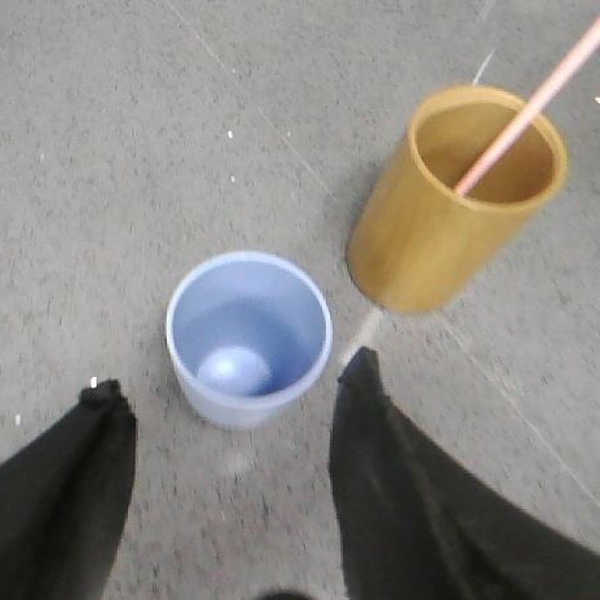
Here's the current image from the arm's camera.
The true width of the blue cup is 7.8 centimetres.
